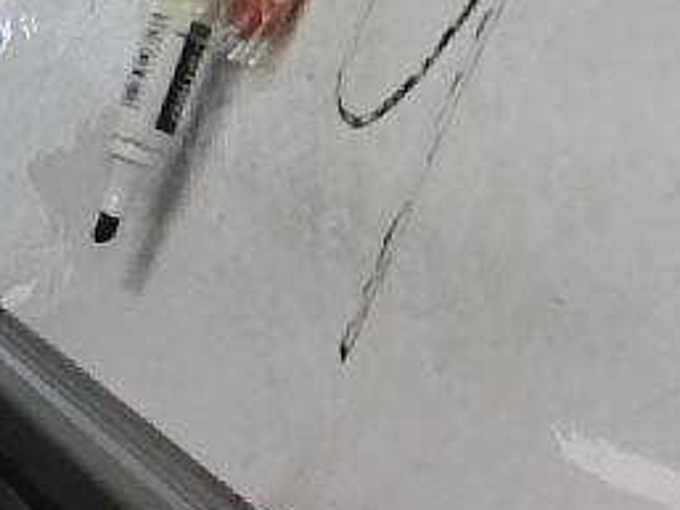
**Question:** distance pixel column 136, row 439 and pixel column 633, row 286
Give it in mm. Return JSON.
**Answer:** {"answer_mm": 146}

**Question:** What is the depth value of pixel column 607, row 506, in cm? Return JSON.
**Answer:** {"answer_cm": 22}

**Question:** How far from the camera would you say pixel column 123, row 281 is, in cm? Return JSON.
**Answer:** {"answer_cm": 36}

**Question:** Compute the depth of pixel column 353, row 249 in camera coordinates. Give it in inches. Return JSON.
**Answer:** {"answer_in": 11}

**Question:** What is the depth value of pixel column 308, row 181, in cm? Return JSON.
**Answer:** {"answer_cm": 31}

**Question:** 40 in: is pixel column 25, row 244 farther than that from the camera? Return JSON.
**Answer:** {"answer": false}

